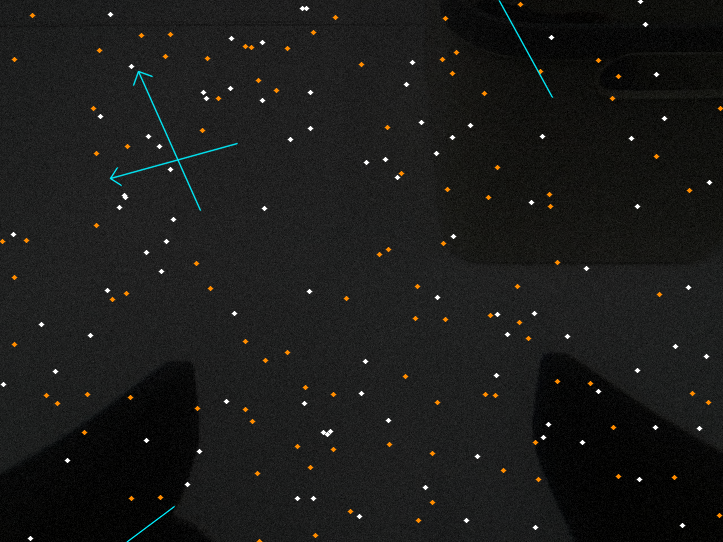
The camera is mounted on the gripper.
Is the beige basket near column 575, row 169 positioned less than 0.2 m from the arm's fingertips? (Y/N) N
